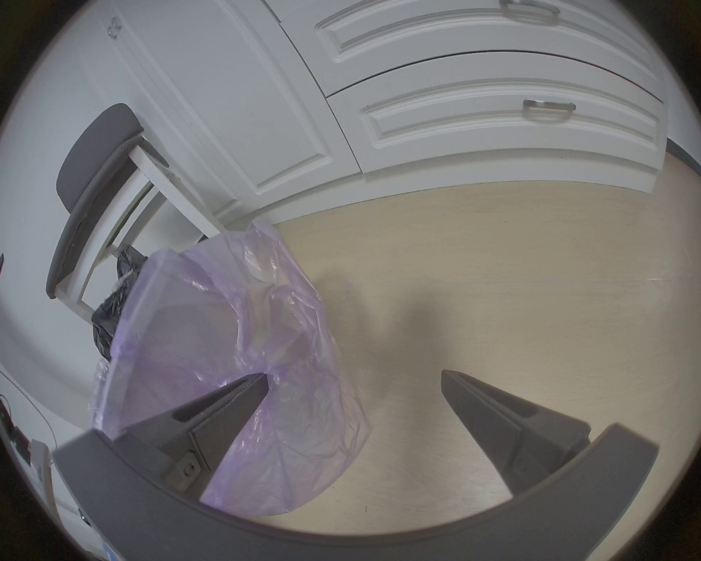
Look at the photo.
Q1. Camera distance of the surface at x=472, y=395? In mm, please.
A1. 63 mm

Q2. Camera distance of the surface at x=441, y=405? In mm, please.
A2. 176 mm

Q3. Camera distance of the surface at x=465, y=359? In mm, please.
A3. 193 mm

